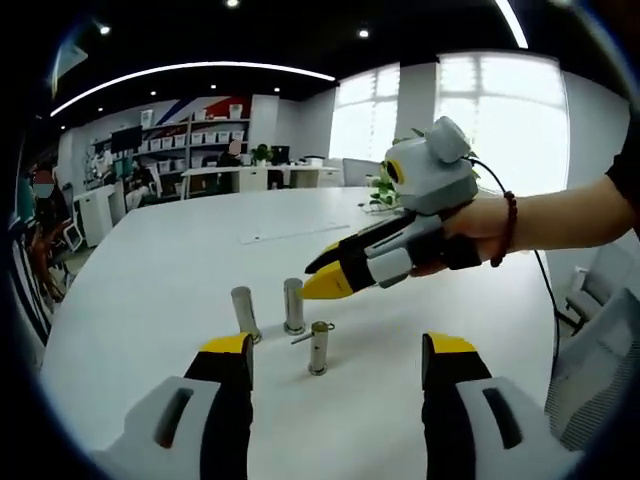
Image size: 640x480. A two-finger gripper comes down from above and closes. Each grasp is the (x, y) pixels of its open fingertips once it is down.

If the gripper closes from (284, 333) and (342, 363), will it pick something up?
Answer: No

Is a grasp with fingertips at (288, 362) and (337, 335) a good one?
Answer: Yes

